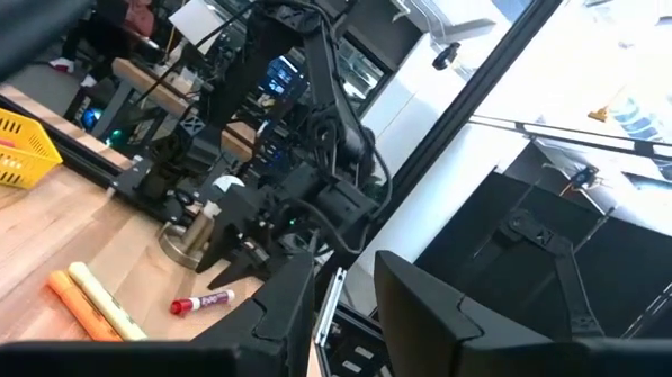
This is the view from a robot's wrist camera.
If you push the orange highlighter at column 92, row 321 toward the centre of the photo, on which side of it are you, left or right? left
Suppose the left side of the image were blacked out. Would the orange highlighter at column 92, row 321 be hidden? yes
